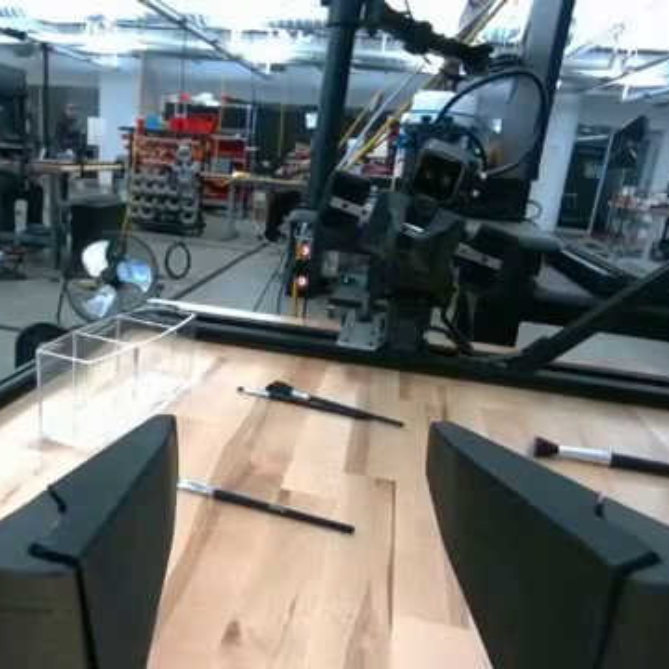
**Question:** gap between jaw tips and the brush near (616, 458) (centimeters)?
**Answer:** 39.2

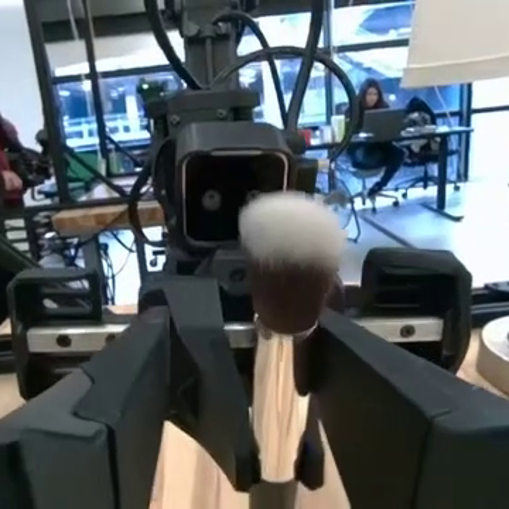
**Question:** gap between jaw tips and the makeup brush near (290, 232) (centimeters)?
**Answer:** 3.9

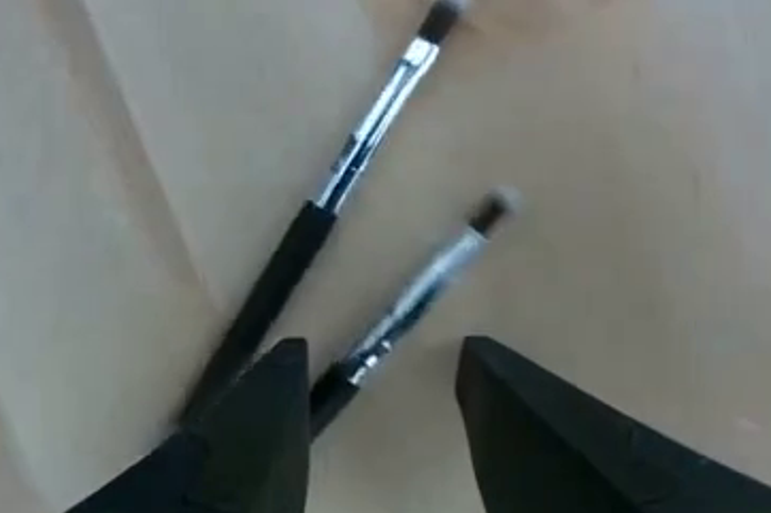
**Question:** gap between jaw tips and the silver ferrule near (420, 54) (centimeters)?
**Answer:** 4.9

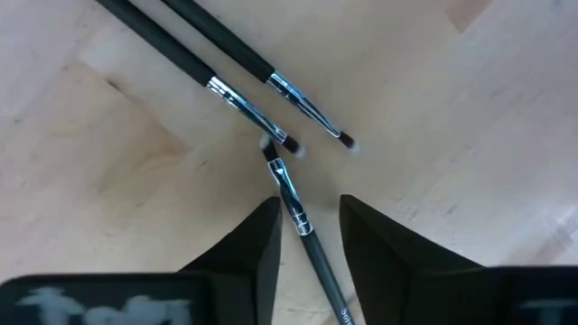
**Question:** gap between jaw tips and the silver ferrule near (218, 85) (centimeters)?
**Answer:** 5.6

